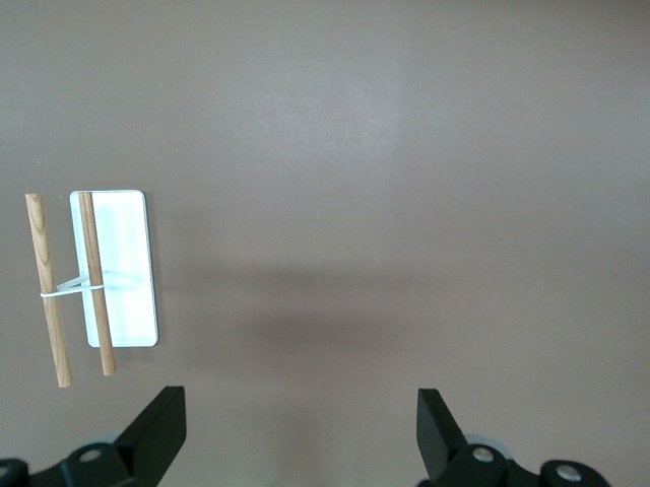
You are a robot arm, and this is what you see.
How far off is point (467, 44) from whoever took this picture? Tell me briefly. The depth is 542mm.
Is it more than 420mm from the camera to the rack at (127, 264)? yes
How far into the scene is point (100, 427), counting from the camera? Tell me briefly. 626mm, roughly.
